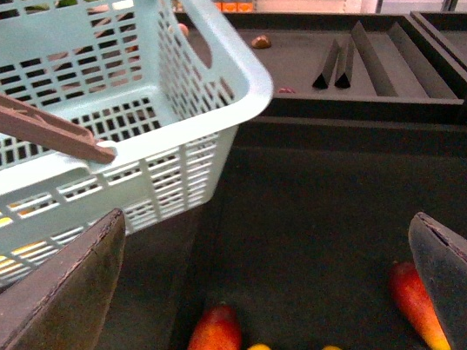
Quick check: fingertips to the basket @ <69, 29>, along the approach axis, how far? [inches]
around 12.8 inches
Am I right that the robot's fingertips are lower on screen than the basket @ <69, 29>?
yes
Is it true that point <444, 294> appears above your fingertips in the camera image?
no
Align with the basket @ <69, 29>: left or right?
left
